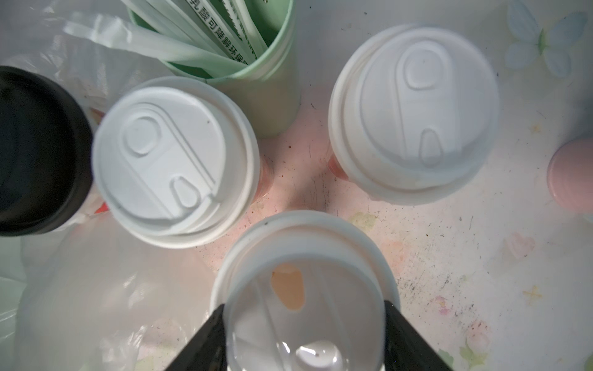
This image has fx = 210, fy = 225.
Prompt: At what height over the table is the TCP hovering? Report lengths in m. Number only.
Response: 0.195

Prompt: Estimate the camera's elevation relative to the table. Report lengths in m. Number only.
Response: 0.289

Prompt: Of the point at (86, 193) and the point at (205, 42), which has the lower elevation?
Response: point at (205, 42)

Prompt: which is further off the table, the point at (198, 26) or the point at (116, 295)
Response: point at (198, 26)

